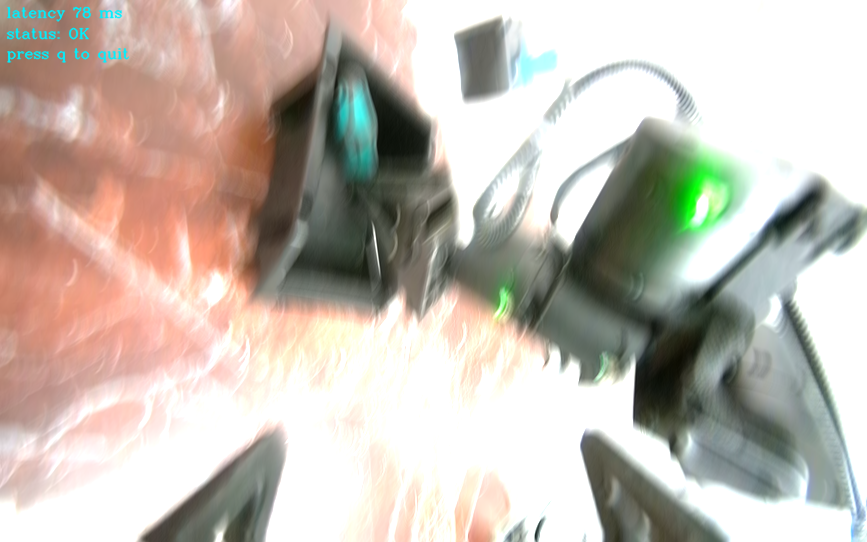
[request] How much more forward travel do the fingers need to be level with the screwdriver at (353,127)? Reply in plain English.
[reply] That'd be 15.4 cm.
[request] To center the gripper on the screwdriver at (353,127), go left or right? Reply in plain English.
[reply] That's left.
